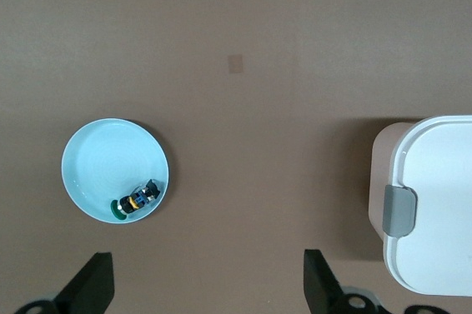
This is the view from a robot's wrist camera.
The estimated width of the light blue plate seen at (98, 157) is 18.6 cm.
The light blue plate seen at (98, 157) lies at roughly 56.2 cm from the camera.
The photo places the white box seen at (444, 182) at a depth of 38.9 cm.
